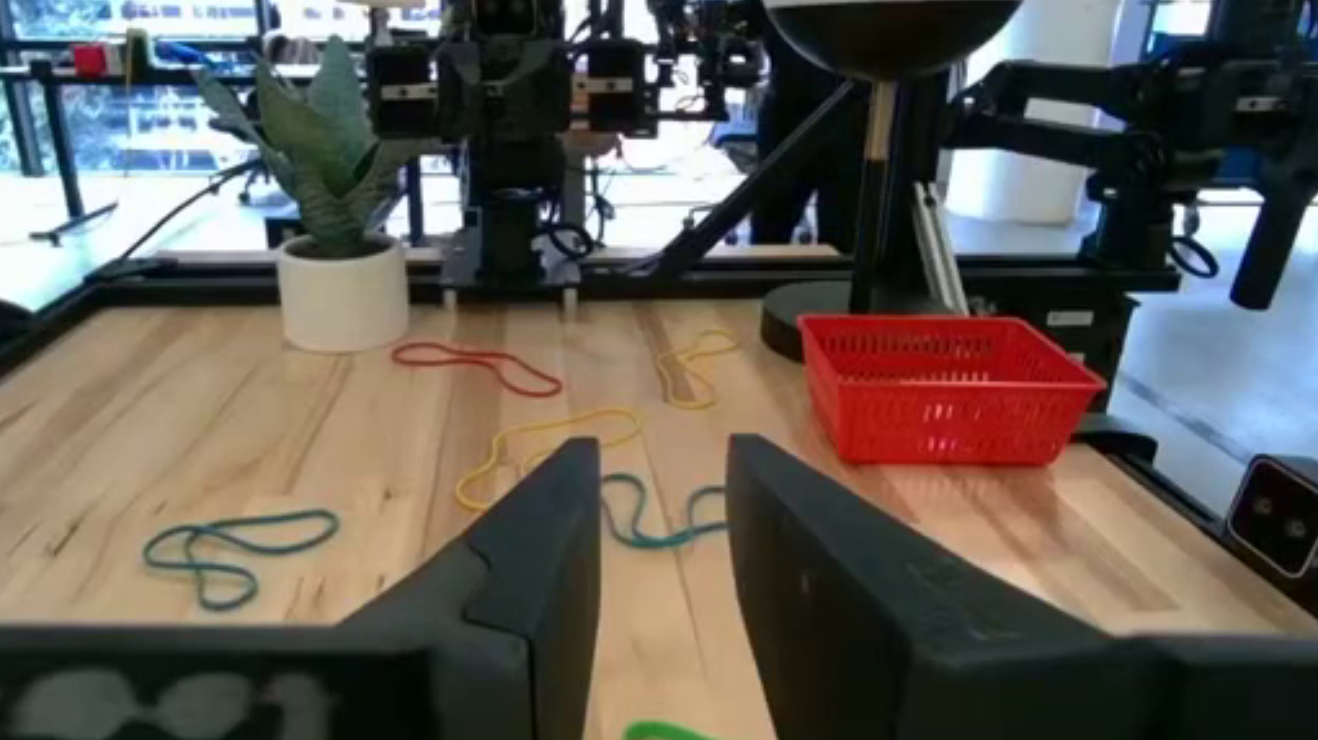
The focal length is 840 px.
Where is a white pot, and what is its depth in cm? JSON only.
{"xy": [346, 292], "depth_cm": 63.5}
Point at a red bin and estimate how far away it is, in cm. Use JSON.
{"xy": [937, 388], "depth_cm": 46.1}
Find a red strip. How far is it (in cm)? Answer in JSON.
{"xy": [450, 357], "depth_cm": 64.3}
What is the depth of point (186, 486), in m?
0.463
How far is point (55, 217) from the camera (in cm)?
363.8
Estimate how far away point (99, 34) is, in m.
3.568
